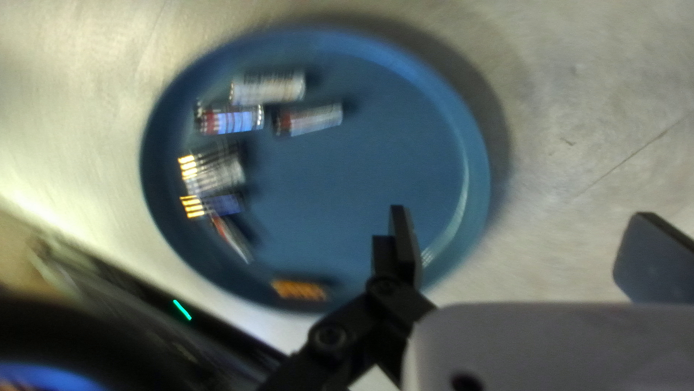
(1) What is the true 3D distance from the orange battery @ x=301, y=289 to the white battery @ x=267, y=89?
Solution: Roughly 0.179 m
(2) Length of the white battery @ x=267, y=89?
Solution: Roughly 0.048 m
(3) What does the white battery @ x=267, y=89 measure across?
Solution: Roughly 0.018 m
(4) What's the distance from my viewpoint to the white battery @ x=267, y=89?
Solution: Roughly 0.240 m
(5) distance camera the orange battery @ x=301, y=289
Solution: Roughly 0.336 m
